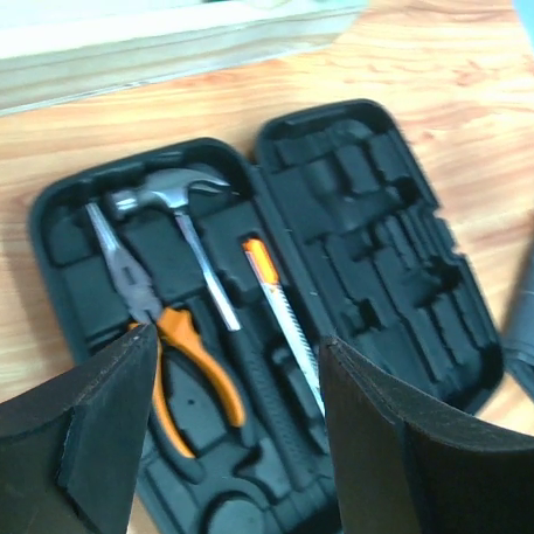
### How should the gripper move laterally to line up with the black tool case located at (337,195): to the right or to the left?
Right

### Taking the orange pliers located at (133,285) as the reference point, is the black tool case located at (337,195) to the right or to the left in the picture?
Right

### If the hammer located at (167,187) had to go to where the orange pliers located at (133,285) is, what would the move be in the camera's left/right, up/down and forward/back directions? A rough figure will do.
Left by 15 mm, down by 59 mm, back by 21 mm

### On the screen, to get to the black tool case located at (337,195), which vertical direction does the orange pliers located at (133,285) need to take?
Up

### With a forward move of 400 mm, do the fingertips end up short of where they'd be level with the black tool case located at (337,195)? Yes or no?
No

